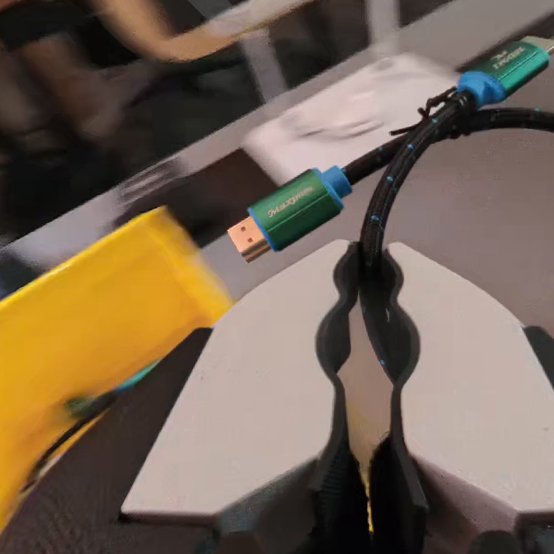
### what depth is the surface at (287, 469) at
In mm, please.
approximately 69 mm

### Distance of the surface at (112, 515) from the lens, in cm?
approximately 6.8 cm

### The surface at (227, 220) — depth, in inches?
approximately 20.5 in

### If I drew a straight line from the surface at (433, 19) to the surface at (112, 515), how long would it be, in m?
approximately 0.726 m

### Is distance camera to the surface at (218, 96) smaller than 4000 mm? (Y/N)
Y

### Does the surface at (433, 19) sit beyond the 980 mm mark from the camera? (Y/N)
N

